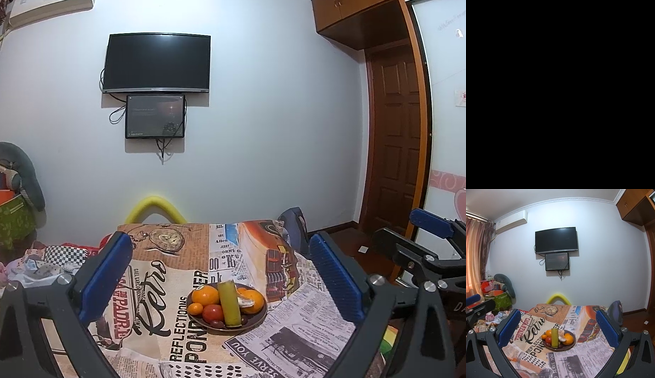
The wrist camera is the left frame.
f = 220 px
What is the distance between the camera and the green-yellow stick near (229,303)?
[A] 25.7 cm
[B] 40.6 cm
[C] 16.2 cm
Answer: B
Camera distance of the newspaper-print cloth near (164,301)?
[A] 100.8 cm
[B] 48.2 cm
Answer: B
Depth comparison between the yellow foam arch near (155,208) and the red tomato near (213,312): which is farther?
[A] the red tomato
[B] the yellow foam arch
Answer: B
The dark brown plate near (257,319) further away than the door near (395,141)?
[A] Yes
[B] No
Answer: B
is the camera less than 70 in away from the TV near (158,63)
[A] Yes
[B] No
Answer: A
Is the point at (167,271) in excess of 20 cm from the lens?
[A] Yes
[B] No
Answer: A
